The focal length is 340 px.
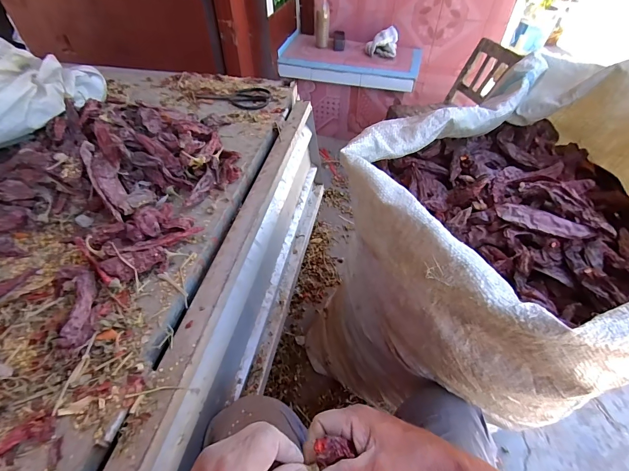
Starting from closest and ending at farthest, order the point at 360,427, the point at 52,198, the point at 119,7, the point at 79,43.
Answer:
the point at 360,427, the point at 52,198, the point at 119,7, the point at 79,43

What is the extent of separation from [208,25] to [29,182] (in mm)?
1098

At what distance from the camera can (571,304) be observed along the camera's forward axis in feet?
1.355

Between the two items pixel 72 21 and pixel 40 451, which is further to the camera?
pixel 72 21

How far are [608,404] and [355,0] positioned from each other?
5.671 ft

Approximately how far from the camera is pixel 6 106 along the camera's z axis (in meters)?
0.601

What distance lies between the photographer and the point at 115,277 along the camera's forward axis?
1.431ft

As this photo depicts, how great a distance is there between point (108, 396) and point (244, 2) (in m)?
1.428

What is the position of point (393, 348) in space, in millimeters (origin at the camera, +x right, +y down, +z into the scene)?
(146, 208, 620)

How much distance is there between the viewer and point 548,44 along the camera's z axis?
214.8cm

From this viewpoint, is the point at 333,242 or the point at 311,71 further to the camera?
the point at 311,71

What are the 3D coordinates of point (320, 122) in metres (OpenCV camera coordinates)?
(0.031, -0.561, 1.675)

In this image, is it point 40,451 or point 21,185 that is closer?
point 40,451

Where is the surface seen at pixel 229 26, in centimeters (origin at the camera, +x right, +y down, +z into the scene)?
(-32.8, -80.6, 129.2)

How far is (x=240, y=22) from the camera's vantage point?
1.326 metres

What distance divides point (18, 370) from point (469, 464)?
482mm

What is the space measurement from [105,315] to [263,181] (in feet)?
1.124

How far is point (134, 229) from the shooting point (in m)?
0.489

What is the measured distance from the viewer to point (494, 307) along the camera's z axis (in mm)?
290

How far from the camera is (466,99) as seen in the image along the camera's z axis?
4.288ft

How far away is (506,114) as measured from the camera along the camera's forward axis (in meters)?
0.501

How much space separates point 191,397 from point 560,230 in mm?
515

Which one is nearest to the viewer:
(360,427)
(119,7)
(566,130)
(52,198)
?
(360,427)
